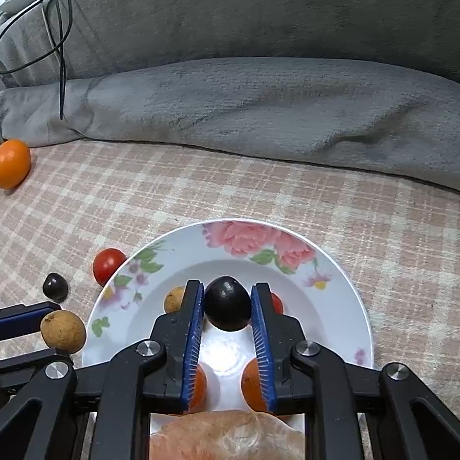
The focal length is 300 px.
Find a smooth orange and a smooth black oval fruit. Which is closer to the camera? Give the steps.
Smooth orange: at (9, 164), depth: about 33.2 cm
Smooth black oval fruit: at (227, 309), depth: about 11.8 cm
Depths: 11.8 < 33.2
Answer: smooth black oval fruit
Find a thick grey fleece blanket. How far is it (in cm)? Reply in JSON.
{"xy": [320, 113], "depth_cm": 22.3}
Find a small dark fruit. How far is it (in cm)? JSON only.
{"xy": [56, 286], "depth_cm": 22.9}
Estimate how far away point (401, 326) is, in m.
0.16
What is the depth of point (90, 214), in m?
0.29
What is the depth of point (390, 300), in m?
0.17
